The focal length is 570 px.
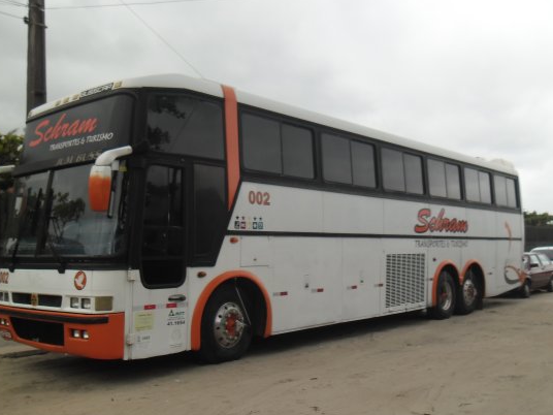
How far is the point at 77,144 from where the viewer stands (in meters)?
7.17

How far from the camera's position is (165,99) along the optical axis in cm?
714

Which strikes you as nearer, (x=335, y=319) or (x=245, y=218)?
(x=245, y=218)

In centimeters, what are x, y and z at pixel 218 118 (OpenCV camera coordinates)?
(-80, -122, 774)

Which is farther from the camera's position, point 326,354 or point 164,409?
point 326,354

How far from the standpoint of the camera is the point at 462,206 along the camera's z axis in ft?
44.4

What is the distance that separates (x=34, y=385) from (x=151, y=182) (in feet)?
9.06

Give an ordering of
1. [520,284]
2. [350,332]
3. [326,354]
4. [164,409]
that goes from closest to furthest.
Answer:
[164,409], [326,354], [350,332], [520,284]

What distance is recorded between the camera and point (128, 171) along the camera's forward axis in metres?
6.68

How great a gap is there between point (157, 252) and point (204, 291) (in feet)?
2.91

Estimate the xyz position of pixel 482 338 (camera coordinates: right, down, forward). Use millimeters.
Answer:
(3642, 2309, 9946)

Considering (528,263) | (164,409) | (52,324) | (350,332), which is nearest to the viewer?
(164,409)

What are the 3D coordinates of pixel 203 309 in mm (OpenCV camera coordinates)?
(-947, 1323, 7367)

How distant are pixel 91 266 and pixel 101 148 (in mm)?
1457

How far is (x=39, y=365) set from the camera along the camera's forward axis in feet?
25.5

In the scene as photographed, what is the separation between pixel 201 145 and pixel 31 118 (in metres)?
2.72

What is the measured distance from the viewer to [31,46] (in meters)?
10.0

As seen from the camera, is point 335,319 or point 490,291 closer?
point 335,319

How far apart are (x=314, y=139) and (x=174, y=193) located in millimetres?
3055

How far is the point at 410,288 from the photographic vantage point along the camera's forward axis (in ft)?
38.0

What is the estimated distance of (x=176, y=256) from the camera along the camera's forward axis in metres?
7.06

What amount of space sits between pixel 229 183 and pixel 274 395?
2954 mm

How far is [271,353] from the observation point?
8.69 m
